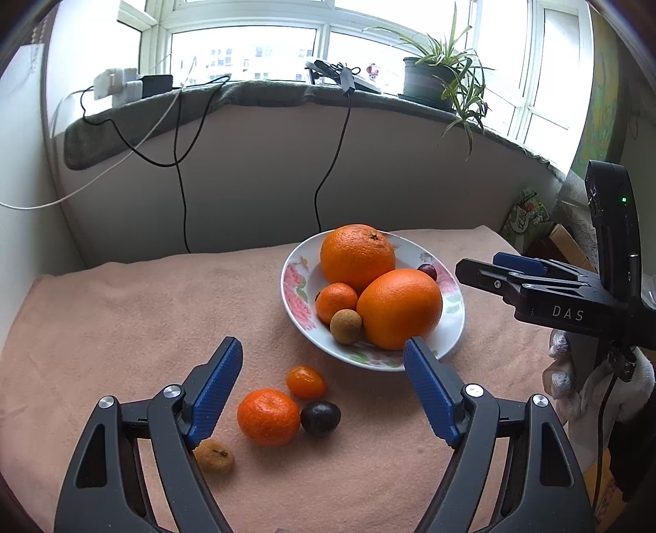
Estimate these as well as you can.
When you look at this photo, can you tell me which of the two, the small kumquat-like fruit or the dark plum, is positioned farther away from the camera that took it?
The small kumquat-like fruit lies farther out.

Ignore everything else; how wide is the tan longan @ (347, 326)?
I'd estimate 2.3 centimetres.

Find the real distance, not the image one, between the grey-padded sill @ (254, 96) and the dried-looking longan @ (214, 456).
About 40.5 centimetres.

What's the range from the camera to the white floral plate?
22.1 centimetres from the camera.

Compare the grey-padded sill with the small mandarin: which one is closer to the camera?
The small mandarin is closer.

